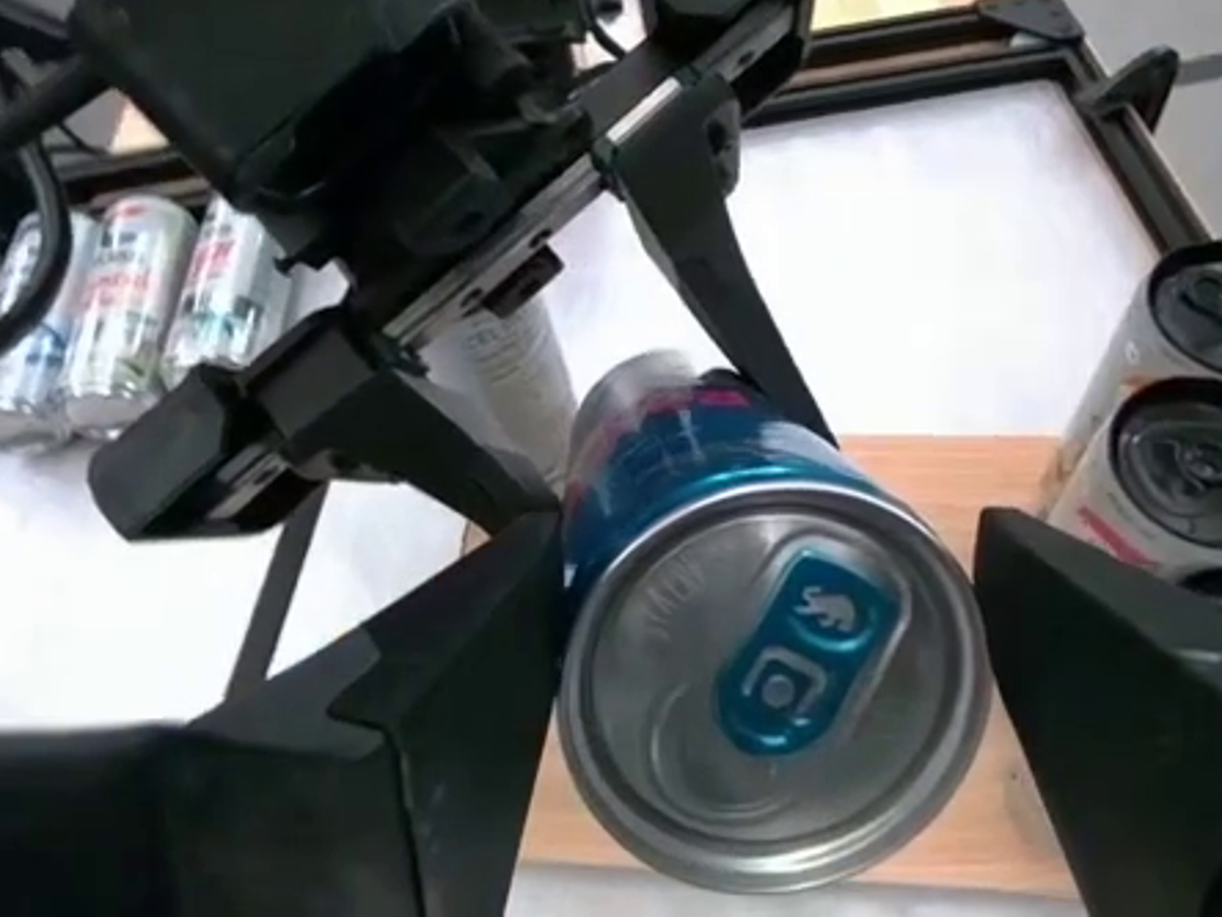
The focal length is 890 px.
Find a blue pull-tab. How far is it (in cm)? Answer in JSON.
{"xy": [791, 673], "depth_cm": 10.0}
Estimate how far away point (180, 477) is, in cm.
17.1
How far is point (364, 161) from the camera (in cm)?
16.1
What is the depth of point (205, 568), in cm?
47.8
